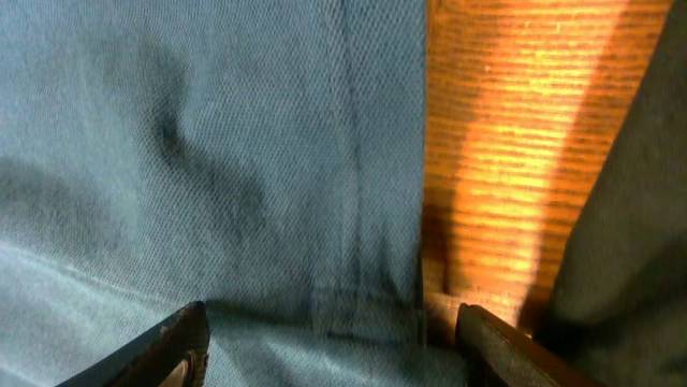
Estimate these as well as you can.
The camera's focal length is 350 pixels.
How far apart sideways are the gripper tips and the fabric near x=213, y=118, and in what direction, in cm? No need to be exact.
4 cm left
State the up/down offset of the fabric near x=213, y=118 from the gripper's pointing line in the gripper's frame. [cm] No need to be exact.
5 cm up
How far must I push the gripper forward so the fingertips line up with the fabric near x=213, y=118, in cm? No need to be exact.
Roughly 3 cm
